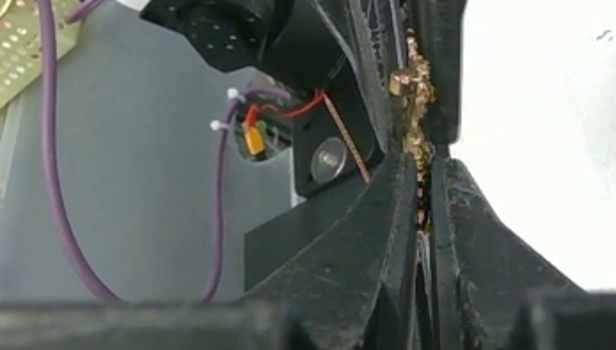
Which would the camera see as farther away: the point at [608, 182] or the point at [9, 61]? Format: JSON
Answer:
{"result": "point at [9, 61]"}
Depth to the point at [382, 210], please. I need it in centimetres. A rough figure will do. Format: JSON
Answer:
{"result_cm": 11}
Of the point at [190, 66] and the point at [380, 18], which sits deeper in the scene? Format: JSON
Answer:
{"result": "point at [190, 66]"}
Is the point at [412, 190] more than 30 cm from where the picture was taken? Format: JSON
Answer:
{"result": false}
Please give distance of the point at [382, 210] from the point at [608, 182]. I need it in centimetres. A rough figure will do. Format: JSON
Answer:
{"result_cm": 28}
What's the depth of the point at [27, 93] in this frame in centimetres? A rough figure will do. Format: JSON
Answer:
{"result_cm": 93}
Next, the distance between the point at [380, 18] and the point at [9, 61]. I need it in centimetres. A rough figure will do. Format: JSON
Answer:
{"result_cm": 80}
